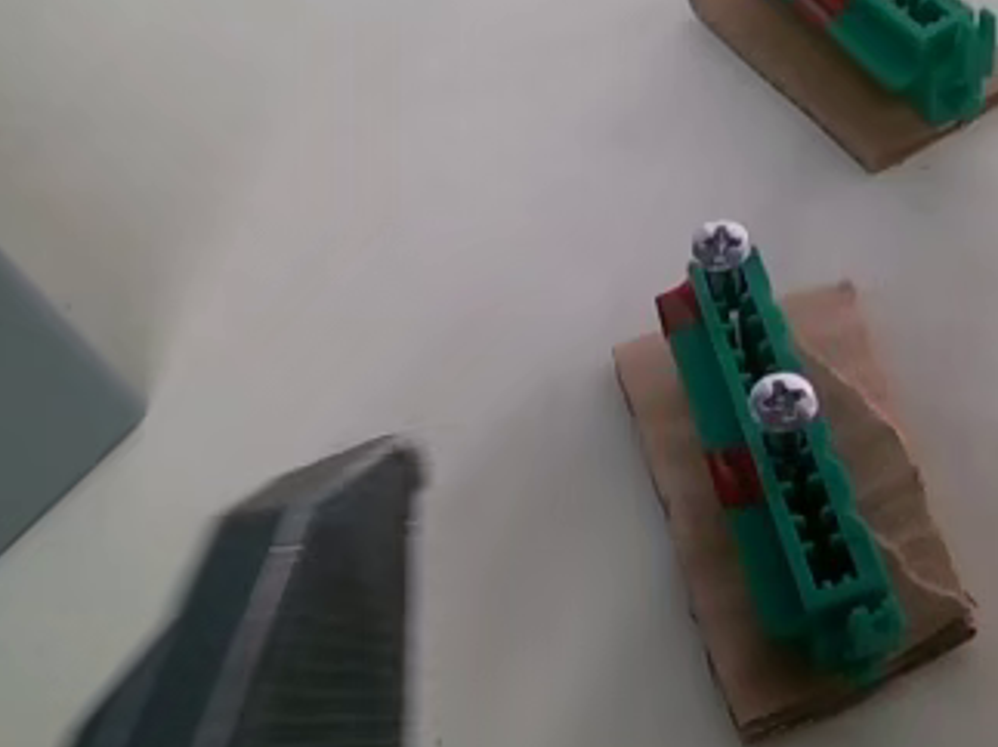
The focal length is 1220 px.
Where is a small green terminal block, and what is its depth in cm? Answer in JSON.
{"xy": [820, 591], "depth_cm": 11.6}
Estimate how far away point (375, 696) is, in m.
0.086
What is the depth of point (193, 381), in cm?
15.7
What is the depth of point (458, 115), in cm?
17.6
